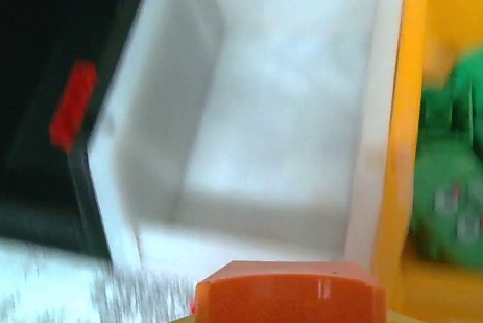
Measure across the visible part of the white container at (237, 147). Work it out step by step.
True span ~ 12.0 cm
Edge pixels: (112, 82), (389, 111)
Span in the image = sqrt((389 - 112)**2 + (111 - 82)**2) = 279 px
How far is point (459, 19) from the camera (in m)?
0.22
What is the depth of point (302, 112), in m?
0.25
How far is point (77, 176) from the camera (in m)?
0.17
